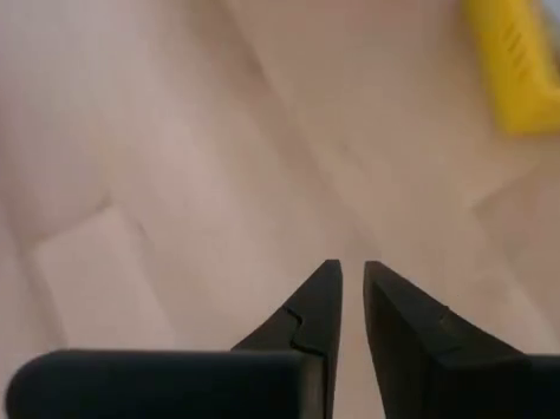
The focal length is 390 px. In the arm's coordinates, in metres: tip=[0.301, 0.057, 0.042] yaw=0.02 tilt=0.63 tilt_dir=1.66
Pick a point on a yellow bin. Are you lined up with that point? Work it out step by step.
Yellow bin: pixel (544, 105)
Spot straight below the gripper: (352, 287)
Gap right in the image ≈ 0.072 m
Gap up in the image ≈ 0.065 m
Image right, in the arm's axes = (cos(yaw), sin(yaw)) = (cos(0.02), sin(0.02)) = (1.000, 0.020)
Image up, in the arm's axes = (-sin(yaw), cos(yaw)) = (-0.020, 1.000)
Move = gap right × image right + gap up × image up = 0.072 × (1.000, 0.020) + 0.065 × (-0.020, 1.000) = (0.071, 0.066) m
New position = tip + move = (0.301, 0.057) + (0.071, 0.066) = (0.372, 0.123) m
Distance to move = √(0.071² + 0.066²) = 0.097 m
Lined up (within 0.02 m)? 0.097 ≥ 0.02, so no
